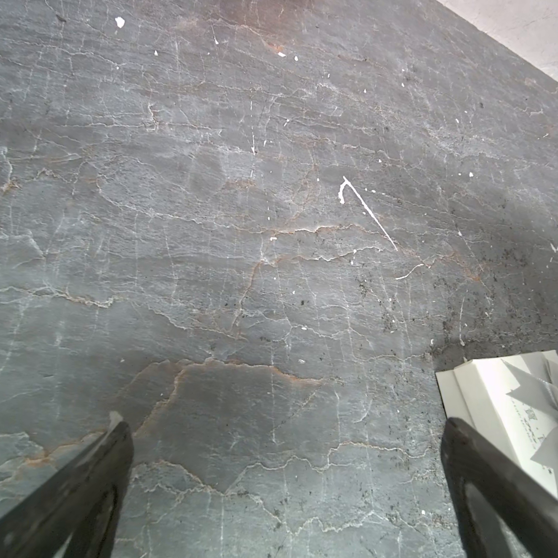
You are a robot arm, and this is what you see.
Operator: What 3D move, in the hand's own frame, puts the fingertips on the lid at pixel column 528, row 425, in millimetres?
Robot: Go 136 mm to the right, 67 mm down and 57 mm forward.
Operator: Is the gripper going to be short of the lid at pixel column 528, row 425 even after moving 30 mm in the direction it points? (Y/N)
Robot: Y.
